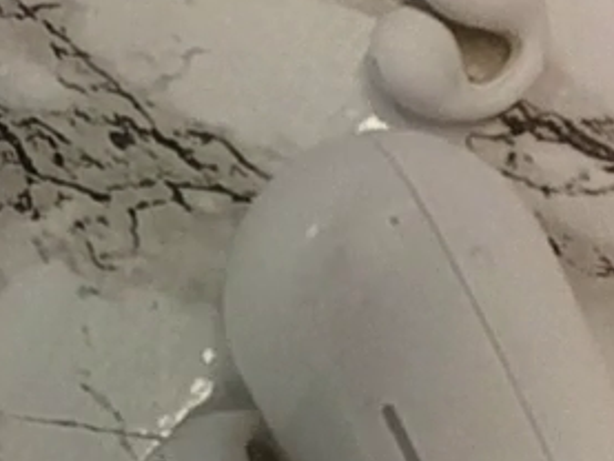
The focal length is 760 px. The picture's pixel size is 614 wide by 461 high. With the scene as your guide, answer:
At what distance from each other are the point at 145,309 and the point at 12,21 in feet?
0.157

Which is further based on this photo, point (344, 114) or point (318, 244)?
point (344, 114)

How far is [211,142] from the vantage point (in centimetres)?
10.4

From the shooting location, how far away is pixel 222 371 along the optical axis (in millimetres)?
101

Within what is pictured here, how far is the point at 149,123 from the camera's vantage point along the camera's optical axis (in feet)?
0.343

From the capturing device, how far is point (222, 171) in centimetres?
10.4

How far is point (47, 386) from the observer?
10.0 cm

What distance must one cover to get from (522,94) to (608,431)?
4.6 centimetres

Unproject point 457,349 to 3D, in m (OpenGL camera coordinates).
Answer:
(0.016, -0.012, -0.078)

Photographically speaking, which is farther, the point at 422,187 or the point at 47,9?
the point at 47,9

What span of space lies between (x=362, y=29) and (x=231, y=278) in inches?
1.65

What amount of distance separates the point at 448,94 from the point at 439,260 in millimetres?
29

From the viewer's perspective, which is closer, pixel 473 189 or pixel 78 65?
pixel 473 189

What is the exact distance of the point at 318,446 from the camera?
0.082 meters

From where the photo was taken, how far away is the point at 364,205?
0.081 metres

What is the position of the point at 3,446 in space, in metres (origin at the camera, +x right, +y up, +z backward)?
(-0.042, -0.030, -0.099)

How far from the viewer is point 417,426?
78 millimetres

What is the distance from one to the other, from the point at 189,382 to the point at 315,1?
57 millimetres

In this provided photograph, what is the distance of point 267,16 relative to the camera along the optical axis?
107mm

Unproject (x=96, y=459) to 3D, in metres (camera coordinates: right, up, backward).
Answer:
(-0.029, -0.032, -0.099)
